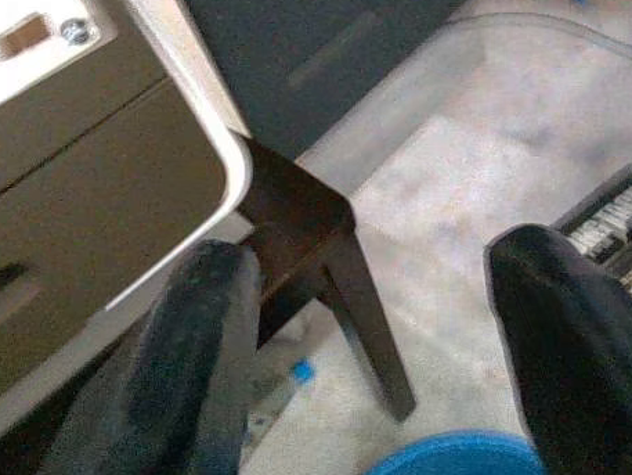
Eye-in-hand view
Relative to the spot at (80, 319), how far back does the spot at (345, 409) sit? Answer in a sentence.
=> In this image, the spot at (345, 409) is behind the spot at (80, 319) by roughly 47.6 centimeters.
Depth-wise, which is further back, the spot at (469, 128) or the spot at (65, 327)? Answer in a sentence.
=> Of the spot at (469, 128) and the spot at (65, 327), the one with the larger depth is the spot at (469, 128).
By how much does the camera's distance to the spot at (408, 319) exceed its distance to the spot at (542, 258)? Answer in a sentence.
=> With the spot at (542, 258) set to zero depth, the spot at (408, 319) sits at 75.1 centimeters.
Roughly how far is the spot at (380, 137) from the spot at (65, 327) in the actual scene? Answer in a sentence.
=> A string stretched from the spot at (380, 137) to the spot at (65, 327) would measure 84.0 centimeters.
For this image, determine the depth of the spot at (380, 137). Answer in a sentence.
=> From the lens, the spot at (380, 137) is about 107.2 centimeters away.
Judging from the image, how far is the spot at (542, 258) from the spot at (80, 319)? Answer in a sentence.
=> The estimated distance from the spot at (80, 319) to the spot at (542, 258) is 28.1 centimeters.
